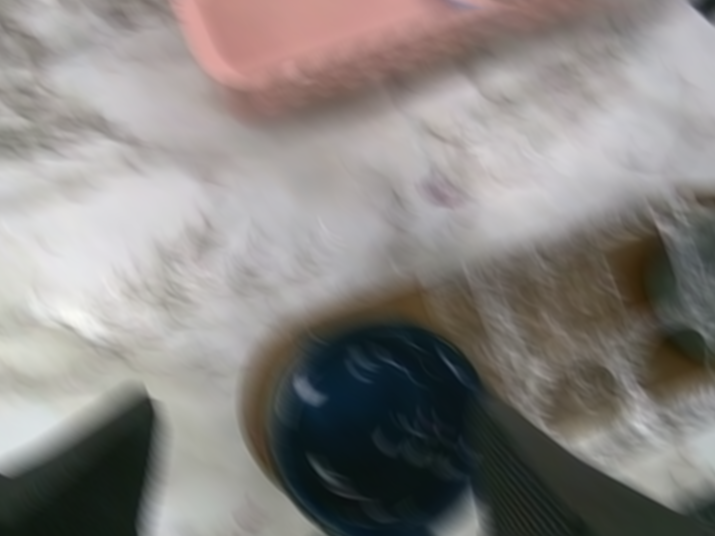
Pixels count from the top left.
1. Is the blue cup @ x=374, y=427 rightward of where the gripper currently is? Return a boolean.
true
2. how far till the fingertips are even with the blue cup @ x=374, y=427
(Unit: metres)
about 0.121 m
